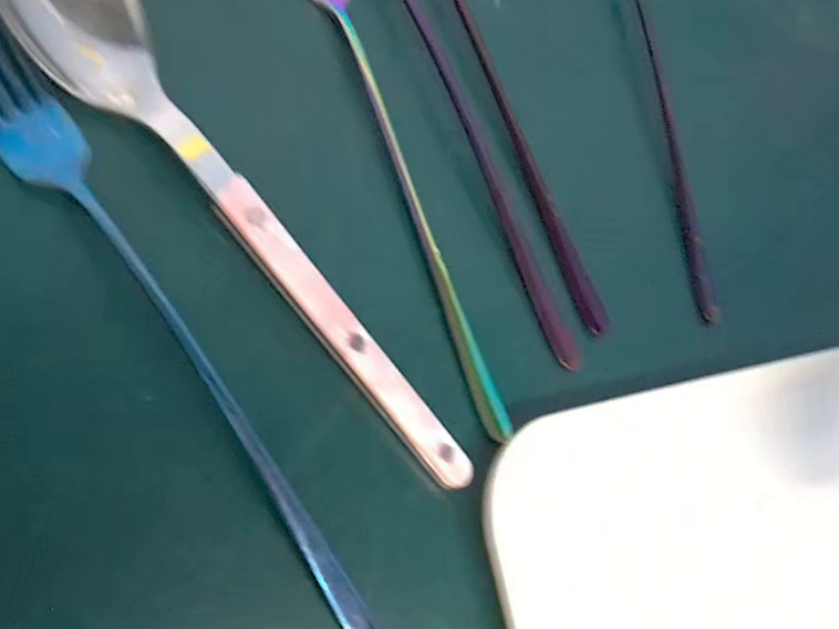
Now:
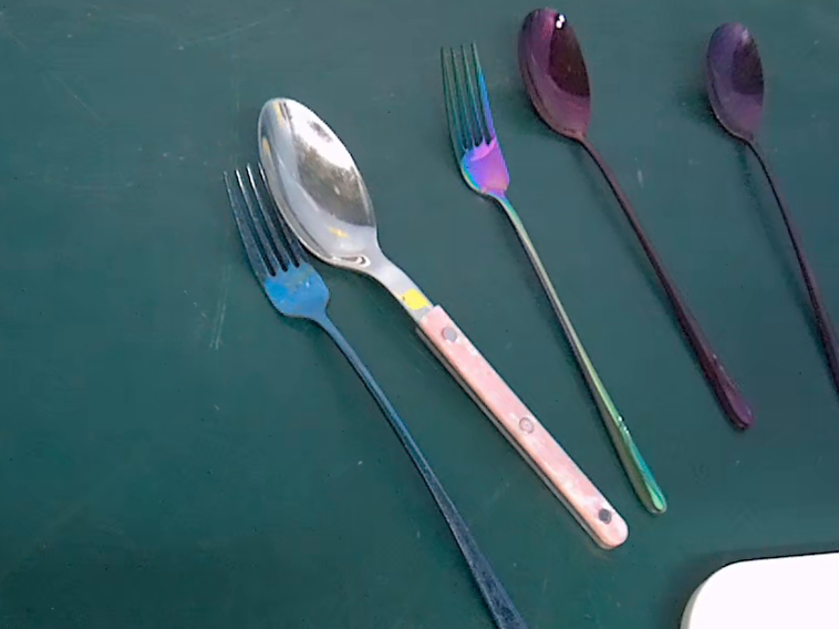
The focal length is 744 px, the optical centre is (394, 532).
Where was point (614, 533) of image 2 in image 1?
[457, 472]
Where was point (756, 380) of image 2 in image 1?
[614, 274]
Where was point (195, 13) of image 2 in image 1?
out of view
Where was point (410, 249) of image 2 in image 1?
[213, 86]
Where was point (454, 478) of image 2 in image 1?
[269, 413]
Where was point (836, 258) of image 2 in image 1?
[704, 123]
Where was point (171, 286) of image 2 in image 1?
out of view
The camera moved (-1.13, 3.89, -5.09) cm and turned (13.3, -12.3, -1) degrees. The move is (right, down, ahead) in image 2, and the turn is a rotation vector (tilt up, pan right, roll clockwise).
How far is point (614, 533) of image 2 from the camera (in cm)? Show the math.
In image 1: (457, 472)
Lens distortion: small
Without the rotation = (457, 472) rotated by (-13.3, 12.3, 1) degrees = (625, 650)
Shift in y = 650 - 533 = 117 px
Pixels from centre = 650 - 532 = 118 px
Depth = (focal length * move down - pixels from centre * move ahead) / shift = (744 * 3.89 - 118 * (-5.09)) / 117 = (2894.16 - (-600.62)) / 117 = 3494.78 / 117 = 29.9 cm
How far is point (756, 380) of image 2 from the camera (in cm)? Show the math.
In image 1: (614, 274)
Lens distortion: small, but non-square pixels can throw off triangulation
Estimated depth: about 34.3 cm
